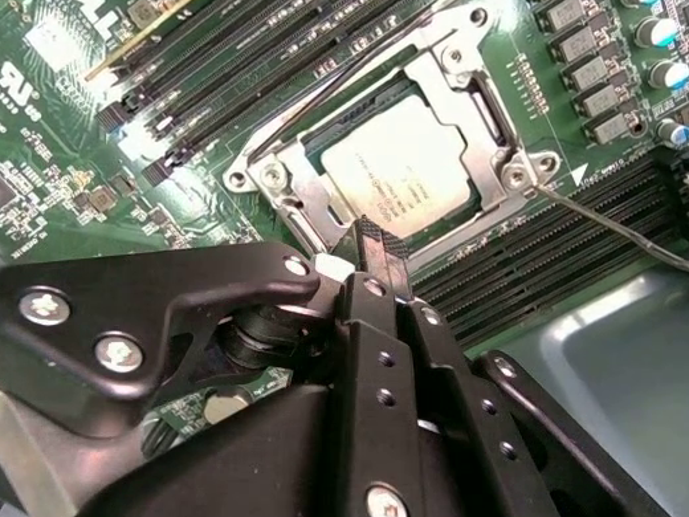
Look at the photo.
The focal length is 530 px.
[INFO] Euclidean the point at (542, 314)–the cpu cover at (473, 90): 10 cm.
[INFO] camera-to-cpu cover at (473, 90) distance: 17 cm.
[INFO] the point at (437, 108) depth (from camera): 17 cm.
